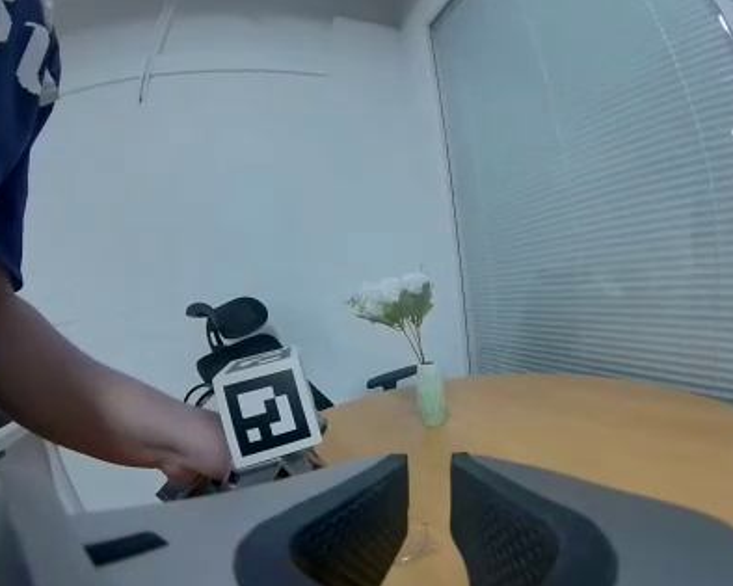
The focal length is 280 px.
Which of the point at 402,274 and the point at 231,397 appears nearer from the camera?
the point at 231,397

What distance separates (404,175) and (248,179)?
72.9 cm

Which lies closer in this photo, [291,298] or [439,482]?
[439,482]

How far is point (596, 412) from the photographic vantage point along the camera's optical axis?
390 mm

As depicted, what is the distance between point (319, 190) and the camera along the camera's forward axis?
126.5cm

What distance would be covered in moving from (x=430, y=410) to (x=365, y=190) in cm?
109.9

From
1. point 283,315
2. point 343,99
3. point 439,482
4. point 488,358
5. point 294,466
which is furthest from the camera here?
point 343,99

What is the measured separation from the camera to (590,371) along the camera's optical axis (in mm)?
619

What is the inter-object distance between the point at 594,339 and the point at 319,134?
4.582 feet

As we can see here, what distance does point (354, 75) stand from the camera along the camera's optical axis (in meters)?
1.341

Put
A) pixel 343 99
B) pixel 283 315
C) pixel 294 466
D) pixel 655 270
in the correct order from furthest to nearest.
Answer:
pixel 343 99 → pixel 283 315 → pixel 655 270 → pixel 294 466

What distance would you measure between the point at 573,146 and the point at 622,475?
0.813 meters

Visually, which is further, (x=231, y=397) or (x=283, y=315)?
(x=283, y=315)

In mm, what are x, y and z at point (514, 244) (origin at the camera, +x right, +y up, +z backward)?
(504, 177, -882)

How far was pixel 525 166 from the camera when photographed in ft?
2.611

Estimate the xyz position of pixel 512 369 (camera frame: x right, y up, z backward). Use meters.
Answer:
(0.542, -0.285, -0.934)

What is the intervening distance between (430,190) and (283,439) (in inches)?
52.11

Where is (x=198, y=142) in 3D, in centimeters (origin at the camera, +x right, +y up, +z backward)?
(-76.6, 66.9, -114.6)

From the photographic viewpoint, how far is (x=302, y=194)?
4.092 ft

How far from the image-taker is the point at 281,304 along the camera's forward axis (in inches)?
47.16

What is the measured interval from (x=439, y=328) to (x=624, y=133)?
101.7 cm

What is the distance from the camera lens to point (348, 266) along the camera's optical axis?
1.278 m

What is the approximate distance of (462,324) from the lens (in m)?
1.207
